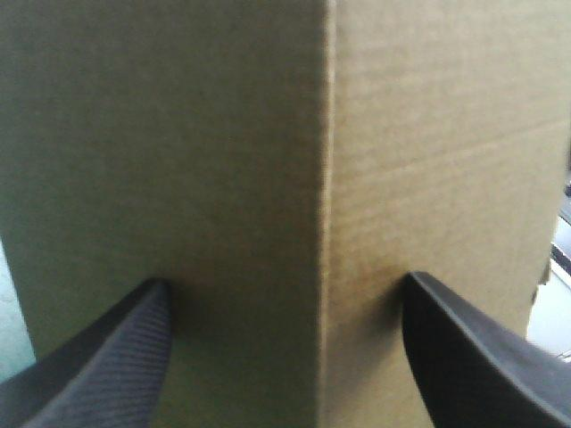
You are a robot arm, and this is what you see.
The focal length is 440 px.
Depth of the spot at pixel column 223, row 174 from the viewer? About 101 millimetres.
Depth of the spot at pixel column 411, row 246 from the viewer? About 118 millimetres.
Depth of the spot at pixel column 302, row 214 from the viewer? About 94 millimetres.
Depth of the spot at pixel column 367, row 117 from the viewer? About 94 millimetres.
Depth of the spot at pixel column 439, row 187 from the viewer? About 119 millimetres.
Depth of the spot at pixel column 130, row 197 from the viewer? About 119 millimetres.
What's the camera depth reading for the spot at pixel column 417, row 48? About 98 millimetres.
